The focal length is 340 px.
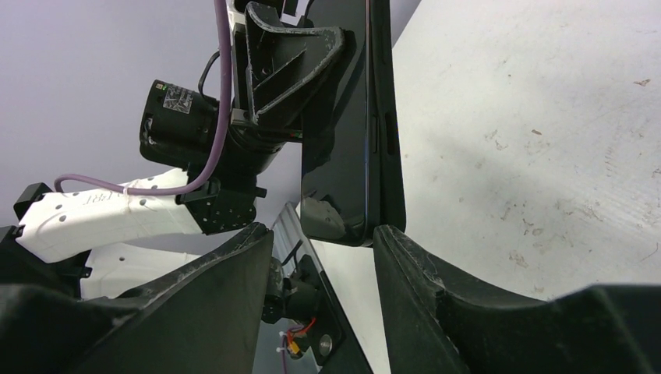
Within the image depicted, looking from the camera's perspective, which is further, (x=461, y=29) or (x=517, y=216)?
(x=461, y=29)

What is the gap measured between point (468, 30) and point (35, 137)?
75.3cm

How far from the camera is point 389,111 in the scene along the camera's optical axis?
0.155m

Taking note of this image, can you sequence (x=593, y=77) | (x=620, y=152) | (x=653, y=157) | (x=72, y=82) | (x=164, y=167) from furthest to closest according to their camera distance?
(x=164, y=167)
(x=72, y=82)
(x=593, y=77)
(x=620, y=152)
(x=653, y=157)

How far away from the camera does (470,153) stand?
0.429m

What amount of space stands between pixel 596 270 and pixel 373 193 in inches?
9.77

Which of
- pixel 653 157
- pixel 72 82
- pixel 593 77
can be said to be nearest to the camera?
pixel 653 157

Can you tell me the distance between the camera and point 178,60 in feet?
1.996

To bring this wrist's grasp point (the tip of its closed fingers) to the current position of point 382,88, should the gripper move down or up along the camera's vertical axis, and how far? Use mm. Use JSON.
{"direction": "up", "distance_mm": 63}

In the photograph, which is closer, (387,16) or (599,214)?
(387,16)

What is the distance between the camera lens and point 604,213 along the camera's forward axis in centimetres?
28.8

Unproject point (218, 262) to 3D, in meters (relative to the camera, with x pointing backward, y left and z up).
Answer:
(-0.093, 0.030, -0.021)

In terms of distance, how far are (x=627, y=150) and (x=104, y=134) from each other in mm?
757

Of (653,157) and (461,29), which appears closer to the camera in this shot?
(653,157)

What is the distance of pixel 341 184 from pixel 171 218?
25.5 centimetres

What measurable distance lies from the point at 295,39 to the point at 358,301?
0.398 metres

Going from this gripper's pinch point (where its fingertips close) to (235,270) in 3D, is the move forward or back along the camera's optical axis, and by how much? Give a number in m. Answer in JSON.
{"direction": "back", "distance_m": 0.057}

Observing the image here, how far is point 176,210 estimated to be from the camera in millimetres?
348

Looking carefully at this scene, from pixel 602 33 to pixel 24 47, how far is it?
791 mm

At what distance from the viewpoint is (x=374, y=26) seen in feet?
0.505

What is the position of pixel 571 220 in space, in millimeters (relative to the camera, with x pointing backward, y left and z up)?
(-307, -224, -31)

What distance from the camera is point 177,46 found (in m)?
0.597

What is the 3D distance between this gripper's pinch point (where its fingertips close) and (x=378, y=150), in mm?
43

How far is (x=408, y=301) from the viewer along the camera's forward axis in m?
0.090

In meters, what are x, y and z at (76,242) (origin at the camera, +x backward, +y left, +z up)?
(-0.361, 0.271, -0.061)

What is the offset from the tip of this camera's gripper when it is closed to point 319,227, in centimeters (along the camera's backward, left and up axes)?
(-3.6, 0.1, -0.4)

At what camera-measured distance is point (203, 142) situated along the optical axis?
0.939 ft
